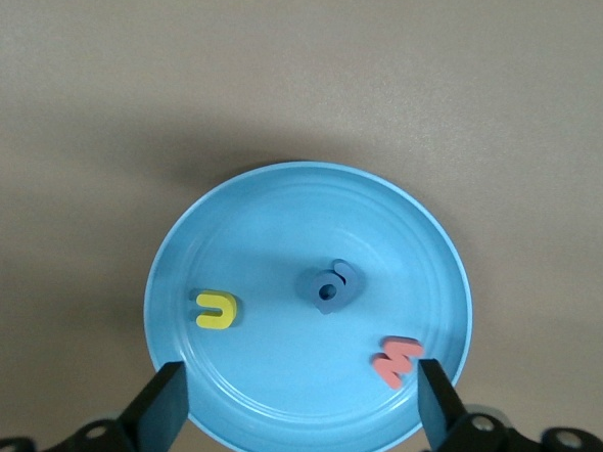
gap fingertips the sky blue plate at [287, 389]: 11.5 cm.
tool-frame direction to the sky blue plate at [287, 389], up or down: Down.
